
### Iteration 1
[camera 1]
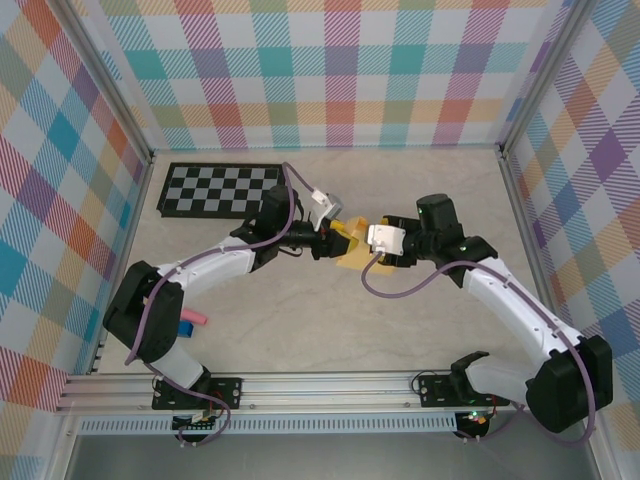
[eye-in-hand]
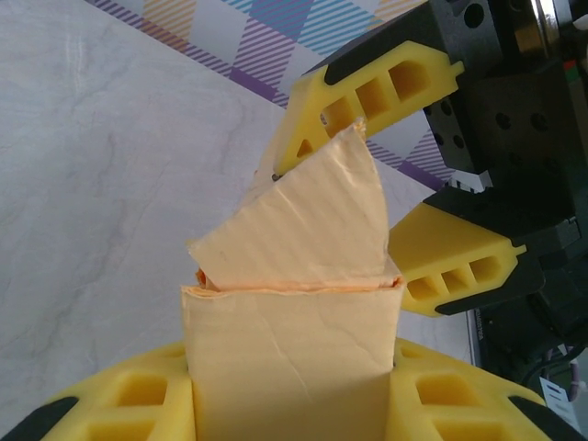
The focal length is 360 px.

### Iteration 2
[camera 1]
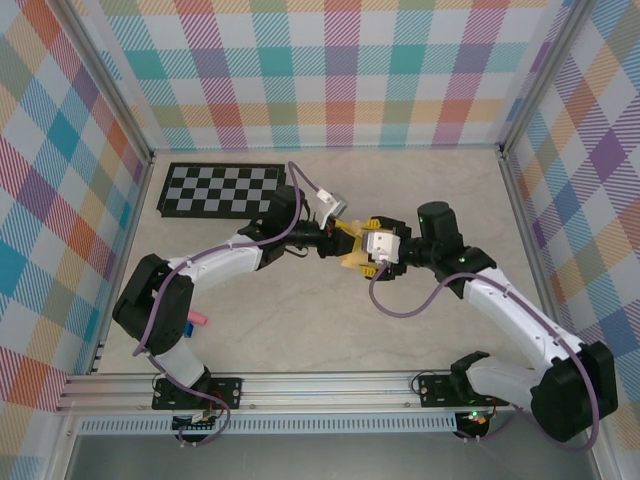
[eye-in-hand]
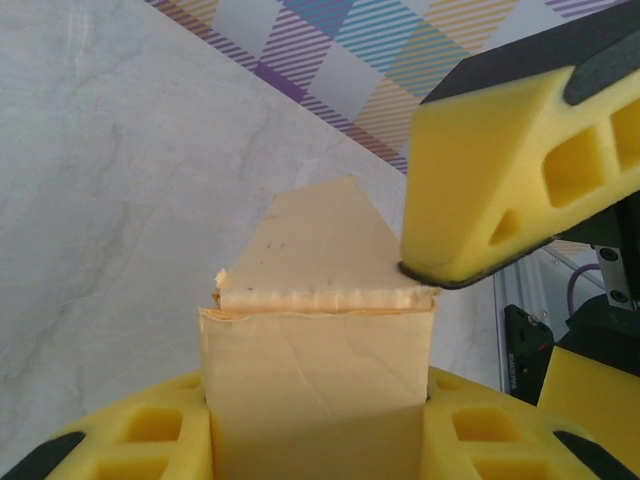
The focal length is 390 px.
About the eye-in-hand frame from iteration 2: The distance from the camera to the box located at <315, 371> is 6.6 centimeters.
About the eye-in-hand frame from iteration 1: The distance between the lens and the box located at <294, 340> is 6.4 centimeters.
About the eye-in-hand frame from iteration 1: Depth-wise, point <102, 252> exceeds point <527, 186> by 16.5 centimeters.
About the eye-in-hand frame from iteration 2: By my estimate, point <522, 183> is 6.3 centimeters from the camera.
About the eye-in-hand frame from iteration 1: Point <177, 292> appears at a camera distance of 30.5 centimeters.
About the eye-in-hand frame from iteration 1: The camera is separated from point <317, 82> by 10.8 centimeters.
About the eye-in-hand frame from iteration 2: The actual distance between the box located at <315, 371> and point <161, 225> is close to 29.1 centimeters.
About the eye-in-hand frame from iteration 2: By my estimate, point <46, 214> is 28.4 centimeters from the camera.
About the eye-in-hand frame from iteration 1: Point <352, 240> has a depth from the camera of 6.4 centimeters.
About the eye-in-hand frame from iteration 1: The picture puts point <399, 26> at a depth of 10.1 centimeters.
